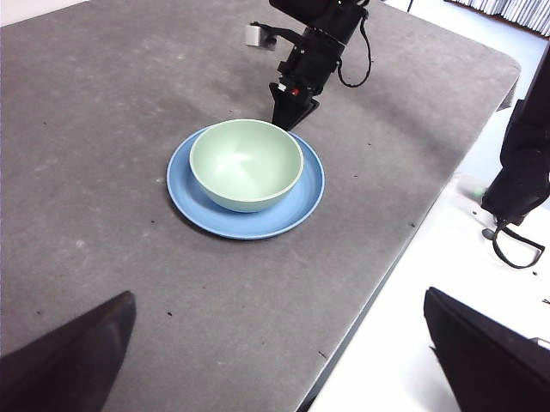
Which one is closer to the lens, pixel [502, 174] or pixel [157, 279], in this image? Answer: pixel [157, 279]
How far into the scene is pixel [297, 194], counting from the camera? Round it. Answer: 52 centimetres
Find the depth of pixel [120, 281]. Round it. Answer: 41 centimetres
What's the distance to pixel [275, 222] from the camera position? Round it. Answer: 48 centimetres
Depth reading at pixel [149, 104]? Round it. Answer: 62 centimetres
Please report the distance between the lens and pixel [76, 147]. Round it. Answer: 54 centimetres
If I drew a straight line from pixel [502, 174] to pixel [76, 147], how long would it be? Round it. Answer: 57 centimetres
